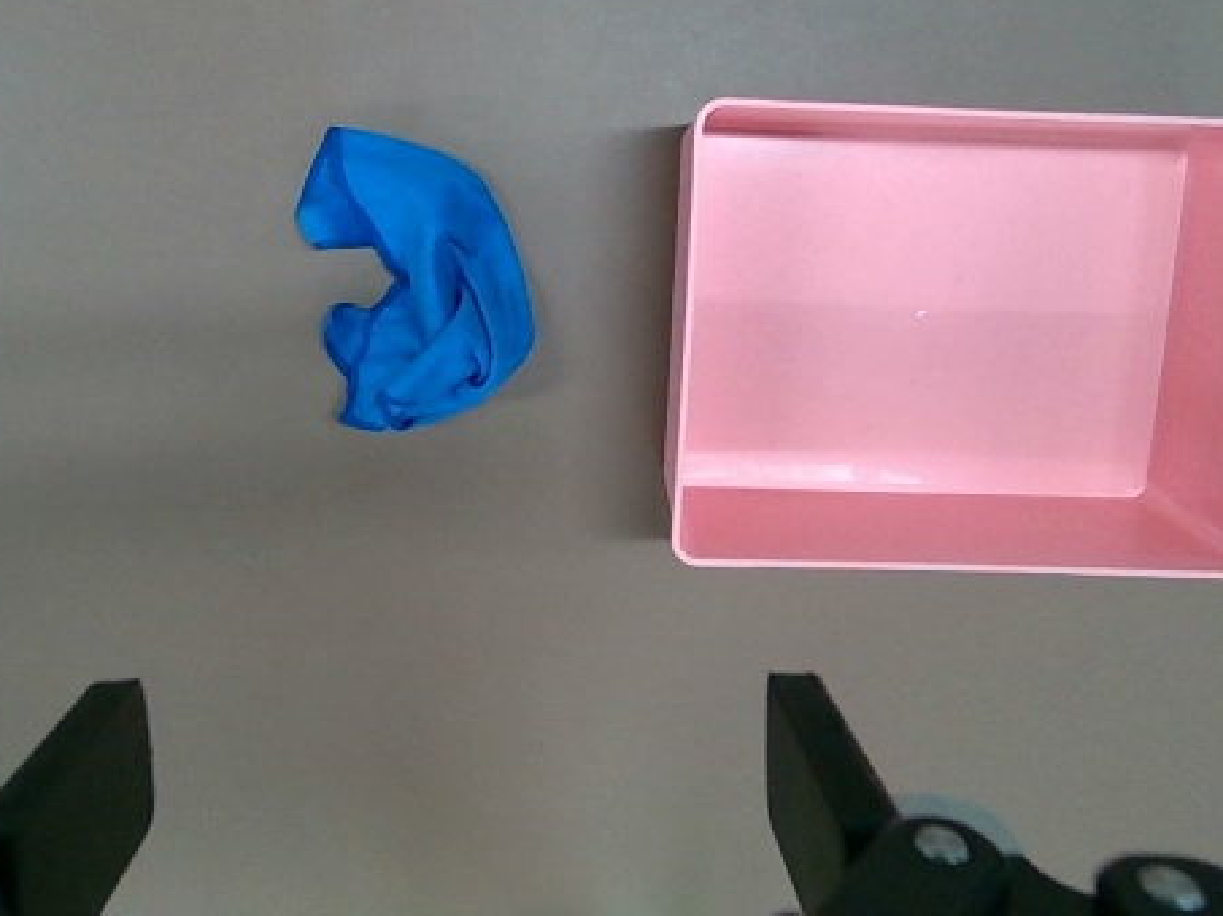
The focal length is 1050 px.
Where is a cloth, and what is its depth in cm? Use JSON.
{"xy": [422, 352], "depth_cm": 60.2}
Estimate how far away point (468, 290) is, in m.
0.601
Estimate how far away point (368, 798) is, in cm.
68.3
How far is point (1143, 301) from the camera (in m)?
0.628
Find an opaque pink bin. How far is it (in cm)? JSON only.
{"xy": [981, 339], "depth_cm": 63.0}
